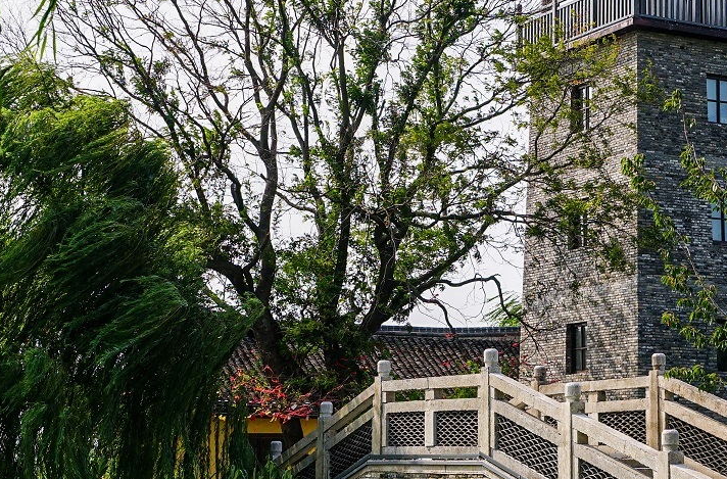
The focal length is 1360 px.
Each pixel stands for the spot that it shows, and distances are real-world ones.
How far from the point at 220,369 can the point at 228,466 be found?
1.23 metres

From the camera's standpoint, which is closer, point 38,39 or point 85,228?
point 38,39

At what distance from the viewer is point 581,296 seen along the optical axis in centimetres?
1859

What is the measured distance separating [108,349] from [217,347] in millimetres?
1166

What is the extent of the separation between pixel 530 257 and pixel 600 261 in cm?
209

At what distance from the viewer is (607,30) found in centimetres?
1868

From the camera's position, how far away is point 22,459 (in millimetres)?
11409

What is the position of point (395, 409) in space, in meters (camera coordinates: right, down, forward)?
(0.31, 1.58, 12.78)

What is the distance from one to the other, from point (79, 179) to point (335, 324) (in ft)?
12.1

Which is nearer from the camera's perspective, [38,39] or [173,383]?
[38,39]

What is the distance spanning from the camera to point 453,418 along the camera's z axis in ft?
39.5

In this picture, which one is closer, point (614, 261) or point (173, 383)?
point (173, 383)

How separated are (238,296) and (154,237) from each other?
8.54ft

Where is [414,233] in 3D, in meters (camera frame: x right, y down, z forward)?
(0.56, -0.07, 14.93)

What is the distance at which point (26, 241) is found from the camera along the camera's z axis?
37.8 ft

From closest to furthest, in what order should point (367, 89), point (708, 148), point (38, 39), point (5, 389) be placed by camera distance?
point (38, 39), point (5, 389), point (367, 89), point (708, 148)

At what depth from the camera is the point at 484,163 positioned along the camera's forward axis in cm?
1498

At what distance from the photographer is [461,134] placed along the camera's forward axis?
1498 centimetres

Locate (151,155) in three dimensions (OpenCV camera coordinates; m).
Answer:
(-1.95, -0.78, 13.12)

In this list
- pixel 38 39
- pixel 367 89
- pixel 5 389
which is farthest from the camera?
pixel 367 89

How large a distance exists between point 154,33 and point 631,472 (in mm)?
8103

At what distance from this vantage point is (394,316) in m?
15.2

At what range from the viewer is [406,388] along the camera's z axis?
12.6 metres
